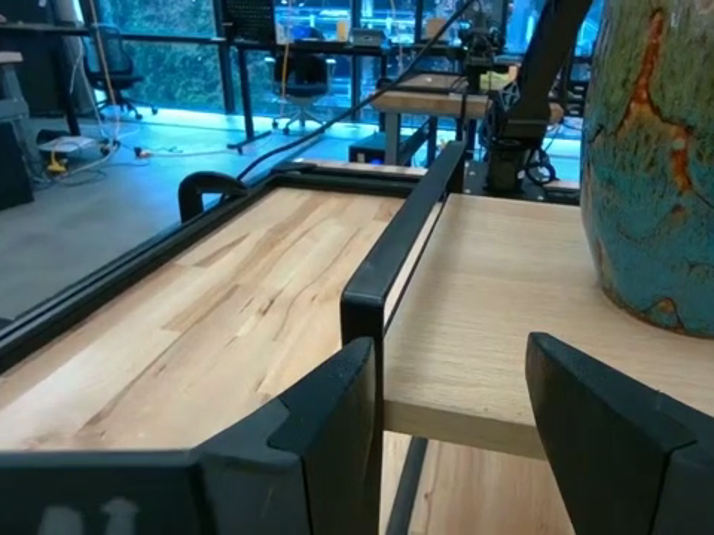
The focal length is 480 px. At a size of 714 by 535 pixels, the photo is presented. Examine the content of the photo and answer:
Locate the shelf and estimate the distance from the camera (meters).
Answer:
(399, 268), 0.132 meters

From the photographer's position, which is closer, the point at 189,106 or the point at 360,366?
the point at 360,366

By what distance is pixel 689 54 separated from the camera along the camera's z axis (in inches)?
4.46

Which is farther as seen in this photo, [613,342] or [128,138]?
[128,138]

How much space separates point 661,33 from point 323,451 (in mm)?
131

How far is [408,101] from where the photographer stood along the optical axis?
82.11 inches

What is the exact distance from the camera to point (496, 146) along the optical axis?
72.4 cm

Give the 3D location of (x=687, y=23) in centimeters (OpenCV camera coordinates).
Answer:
(8.2, -6.1, 11.2)

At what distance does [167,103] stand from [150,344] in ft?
16.813

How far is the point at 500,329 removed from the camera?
0.164m

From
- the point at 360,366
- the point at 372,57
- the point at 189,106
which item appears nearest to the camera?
the point at 360,366

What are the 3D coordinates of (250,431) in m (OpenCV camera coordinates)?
(-0.014, 0.022, 0.065)

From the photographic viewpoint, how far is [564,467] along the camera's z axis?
8.2 centimetres

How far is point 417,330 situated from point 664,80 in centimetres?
10.4

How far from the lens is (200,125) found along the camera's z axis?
5.153m

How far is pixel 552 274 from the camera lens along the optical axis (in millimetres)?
202

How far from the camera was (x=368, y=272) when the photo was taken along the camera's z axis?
13.0 centimetres

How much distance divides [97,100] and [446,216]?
5.552 metres
